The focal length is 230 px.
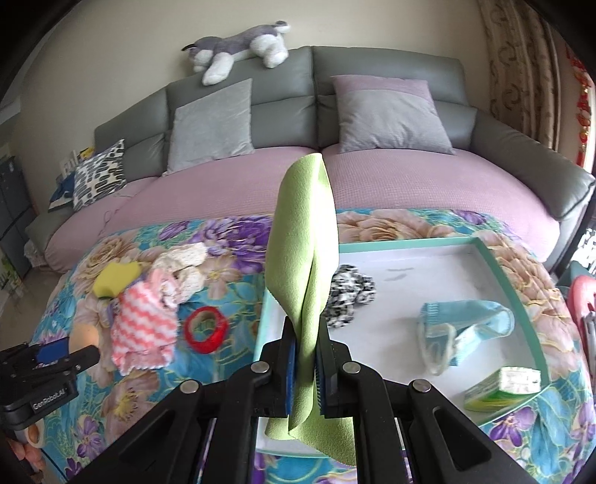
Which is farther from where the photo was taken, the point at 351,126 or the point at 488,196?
the point at 351,126

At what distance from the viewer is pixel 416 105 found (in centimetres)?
59.3

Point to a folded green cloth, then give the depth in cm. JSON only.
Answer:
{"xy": [304, 253], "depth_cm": 9.8}

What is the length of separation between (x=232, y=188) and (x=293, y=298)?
0.514 metres

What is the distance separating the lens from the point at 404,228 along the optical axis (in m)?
0.338

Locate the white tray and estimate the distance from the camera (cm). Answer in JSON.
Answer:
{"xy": [425, 268], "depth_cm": 26.8}

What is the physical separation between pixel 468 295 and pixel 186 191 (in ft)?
2.290

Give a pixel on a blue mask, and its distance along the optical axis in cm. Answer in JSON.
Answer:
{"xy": [464, 331], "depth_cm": 15.2}

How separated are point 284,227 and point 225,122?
869 mm

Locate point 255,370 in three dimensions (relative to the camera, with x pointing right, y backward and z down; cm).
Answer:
(-1.7, -7.6, 3.9)

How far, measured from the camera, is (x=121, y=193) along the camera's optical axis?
2.663 feet

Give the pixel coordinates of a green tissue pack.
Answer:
(503,385)

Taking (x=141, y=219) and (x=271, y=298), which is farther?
(x=141, y=219)

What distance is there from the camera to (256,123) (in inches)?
31.42

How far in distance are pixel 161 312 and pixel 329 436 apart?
207 mm

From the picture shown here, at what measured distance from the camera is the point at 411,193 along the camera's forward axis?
434 mm

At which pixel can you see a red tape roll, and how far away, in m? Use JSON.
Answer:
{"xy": [206, 330], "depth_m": 0.248}

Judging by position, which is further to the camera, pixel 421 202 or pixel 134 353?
pixel 421 202

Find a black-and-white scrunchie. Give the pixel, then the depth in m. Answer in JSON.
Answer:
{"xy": [350, 294], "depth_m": 0.216}

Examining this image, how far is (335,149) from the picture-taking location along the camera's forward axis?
758 mm

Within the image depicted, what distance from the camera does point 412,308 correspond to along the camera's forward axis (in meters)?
0.230

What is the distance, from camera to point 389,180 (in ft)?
1.574

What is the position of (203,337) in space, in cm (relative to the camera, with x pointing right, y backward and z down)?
(-11.4, -23.9, 8.7)
